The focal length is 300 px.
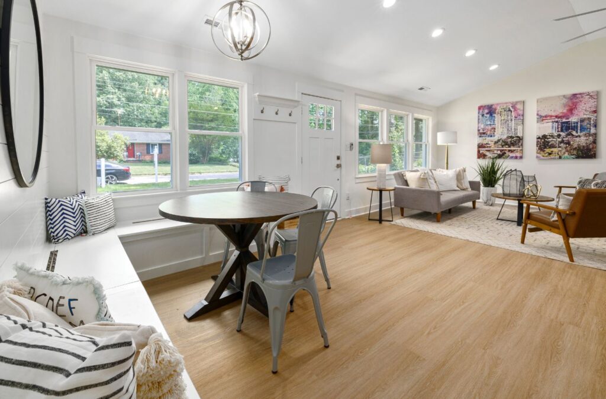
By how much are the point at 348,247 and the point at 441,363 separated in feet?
7.23

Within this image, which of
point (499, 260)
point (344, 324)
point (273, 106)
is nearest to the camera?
point (344, 324)

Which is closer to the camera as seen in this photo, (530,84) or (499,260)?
(499,260)

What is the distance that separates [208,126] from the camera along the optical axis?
3.81 metres

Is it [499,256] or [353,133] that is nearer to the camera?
[499,256]

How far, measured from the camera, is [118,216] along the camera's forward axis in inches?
124

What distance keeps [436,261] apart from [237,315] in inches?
89.8

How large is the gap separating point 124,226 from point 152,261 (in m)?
0.48

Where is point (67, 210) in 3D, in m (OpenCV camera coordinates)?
(-2.00, 0.09, 2.58)

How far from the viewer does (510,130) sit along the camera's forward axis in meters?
6.80

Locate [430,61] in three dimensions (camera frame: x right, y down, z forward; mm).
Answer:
(2236, -2418, 5336)

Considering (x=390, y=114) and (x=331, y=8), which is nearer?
(x=331, y=8)

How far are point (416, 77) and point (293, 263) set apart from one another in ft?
17.3

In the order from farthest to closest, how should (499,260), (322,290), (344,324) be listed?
(499,260)
(322,290)
(344,324)

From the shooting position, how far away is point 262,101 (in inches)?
167

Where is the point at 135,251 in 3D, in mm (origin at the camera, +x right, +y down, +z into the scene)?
(-1587, 494, 2889)

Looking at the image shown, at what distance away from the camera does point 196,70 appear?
3.58 meters

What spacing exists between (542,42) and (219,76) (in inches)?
223

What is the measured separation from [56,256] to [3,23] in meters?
1.74

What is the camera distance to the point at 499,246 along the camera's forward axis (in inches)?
153

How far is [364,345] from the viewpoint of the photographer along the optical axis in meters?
1.92

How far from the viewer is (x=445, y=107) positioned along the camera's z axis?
7.89 m

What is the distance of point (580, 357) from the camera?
5.88 ft
